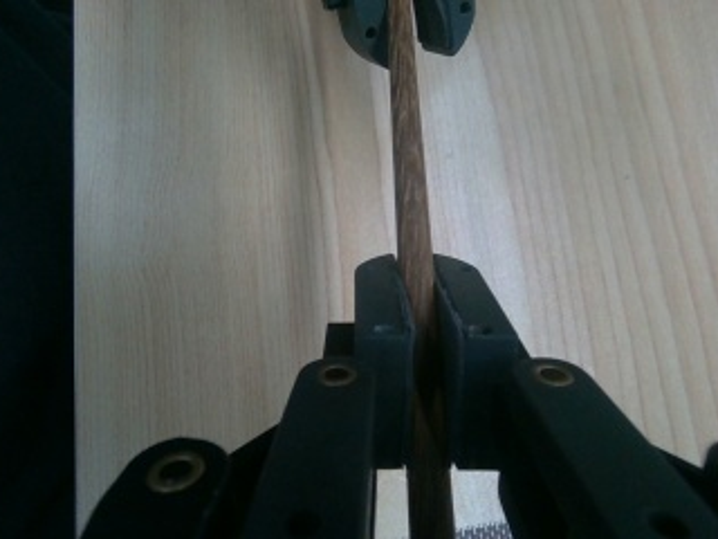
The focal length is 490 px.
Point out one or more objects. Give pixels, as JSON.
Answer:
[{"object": "chopstick", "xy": [411, 169]}]

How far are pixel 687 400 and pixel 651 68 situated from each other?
0.13 metres

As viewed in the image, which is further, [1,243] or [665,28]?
[665,28]

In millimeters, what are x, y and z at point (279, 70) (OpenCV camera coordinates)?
(-30, -75, 183)

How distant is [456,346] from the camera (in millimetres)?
77

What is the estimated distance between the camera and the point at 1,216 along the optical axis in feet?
0.55

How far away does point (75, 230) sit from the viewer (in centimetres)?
16.5

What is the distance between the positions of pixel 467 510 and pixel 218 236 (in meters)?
0.12

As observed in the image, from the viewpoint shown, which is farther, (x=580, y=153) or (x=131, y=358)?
(x=580, y=153)

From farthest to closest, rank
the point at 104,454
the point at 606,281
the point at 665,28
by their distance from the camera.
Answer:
the point at 665,28 → the point at 606,281 → the point at 104,454

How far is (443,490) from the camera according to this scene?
79 millimetres

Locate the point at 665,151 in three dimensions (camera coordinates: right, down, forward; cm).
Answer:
(12.2, -4.7, 19.1)

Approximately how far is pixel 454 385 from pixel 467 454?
11 millimetres

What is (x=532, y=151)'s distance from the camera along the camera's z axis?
18.6cm

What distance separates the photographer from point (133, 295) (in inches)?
6.42

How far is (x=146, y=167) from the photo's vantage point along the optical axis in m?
0.17

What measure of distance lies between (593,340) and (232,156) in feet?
0.48

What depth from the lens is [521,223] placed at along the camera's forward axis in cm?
18.0
